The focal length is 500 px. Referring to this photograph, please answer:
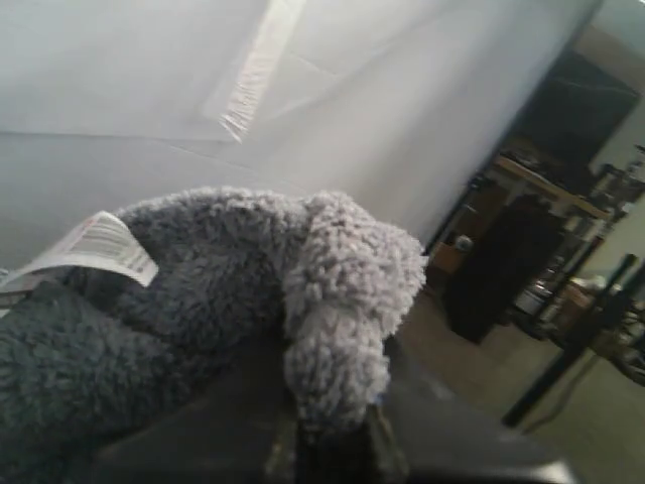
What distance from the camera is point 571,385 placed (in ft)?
10.58

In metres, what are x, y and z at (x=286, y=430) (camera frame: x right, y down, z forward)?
(-0.005, 0.028, 0.067)

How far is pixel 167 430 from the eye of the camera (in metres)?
0.06

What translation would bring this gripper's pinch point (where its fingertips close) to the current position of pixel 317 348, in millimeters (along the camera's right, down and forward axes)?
(-2, -14, -43)

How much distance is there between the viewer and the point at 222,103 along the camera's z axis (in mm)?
944

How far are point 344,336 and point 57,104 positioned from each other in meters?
0.98

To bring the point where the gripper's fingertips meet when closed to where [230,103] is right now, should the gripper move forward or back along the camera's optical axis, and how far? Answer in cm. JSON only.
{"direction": "forward", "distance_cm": 82.6}

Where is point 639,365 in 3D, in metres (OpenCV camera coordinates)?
(2.425, 1.098, 3.828)

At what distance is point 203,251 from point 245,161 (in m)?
0.90

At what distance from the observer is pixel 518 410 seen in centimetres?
125.0

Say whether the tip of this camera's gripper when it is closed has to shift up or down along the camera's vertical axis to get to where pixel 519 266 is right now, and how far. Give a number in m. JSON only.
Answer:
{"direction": "down", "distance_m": 0.235}

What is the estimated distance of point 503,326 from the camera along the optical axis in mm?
3614

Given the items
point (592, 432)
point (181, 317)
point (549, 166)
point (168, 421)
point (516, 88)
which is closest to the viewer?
point (168, 421)

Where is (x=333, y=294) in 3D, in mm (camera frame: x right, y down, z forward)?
(2, 12, 84)

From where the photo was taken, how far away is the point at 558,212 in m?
3.53

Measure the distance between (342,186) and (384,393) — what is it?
97.6 centimetres

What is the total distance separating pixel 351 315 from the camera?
0.274 ft

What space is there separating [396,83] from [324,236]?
0.93 metres

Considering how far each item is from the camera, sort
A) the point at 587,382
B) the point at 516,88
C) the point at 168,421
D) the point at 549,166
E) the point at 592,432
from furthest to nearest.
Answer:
the point at 549,166 > the point at 587,382 > the point at 592,432 > the point at 516,88 > the point at 168,421

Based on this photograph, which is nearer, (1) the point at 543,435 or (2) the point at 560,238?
(1) the point at 543,435

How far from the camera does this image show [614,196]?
3.92m

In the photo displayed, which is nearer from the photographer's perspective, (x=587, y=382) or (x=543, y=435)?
(x=543, y=435)

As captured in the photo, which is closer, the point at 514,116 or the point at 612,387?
the point at 514,116

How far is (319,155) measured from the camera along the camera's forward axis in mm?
1017

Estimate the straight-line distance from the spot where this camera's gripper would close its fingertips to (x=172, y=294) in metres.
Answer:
0.04

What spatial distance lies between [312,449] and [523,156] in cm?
403.4

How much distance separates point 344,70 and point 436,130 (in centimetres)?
22.9
